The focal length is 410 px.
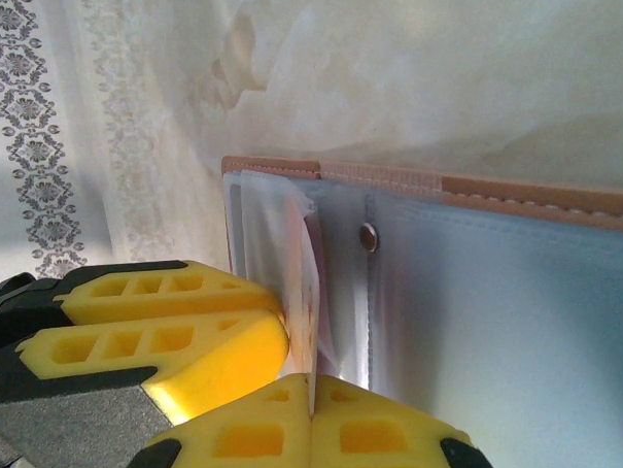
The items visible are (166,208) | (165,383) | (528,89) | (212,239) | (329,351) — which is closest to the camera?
(528,89)

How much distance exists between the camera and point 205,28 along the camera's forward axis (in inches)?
6.34

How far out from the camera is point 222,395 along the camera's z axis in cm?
9.8

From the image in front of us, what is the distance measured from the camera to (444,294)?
7.8cm

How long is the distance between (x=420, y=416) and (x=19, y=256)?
687 mm

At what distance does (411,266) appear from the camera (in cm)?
8.5

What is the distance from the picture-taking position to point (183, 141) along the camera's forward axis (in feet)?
0.690

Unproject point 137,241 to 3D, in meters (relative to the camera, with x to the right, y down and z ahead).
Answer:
(-0.172, 0.008, 0.398)

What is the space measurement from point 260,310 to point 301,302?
0.46 inches

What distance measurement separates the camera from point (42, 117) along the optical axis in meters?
0.588

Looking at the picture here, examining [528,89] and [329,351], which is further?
[329,351]

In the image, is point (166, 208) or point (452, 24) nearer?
point (452, 24)

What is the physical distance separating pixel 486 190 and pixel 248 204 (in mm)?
83

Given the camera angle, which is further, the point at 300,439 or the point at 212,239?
the point at 212,239

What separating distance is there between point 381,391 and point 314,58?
0.088 meters

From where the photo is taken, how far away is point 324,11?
9.9 centimetres

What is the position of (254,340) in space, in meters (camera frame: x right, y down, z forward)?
(-0.015, 0.028, 0.105)

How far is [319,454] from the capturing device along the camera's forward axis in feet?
0.195

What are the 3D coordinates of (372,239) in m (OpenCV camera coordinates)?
(0.014, 0.001, 0.095)

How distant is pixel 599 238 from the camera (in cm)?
5.2

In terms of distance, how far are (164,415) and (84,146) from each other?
0.644m

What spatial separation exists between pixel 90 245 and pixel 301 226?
2.080ft

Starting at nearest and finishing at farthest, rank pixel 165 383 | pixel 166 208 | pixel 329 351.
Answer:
pixel 165 383
pixel 329 351
pixel 166 208
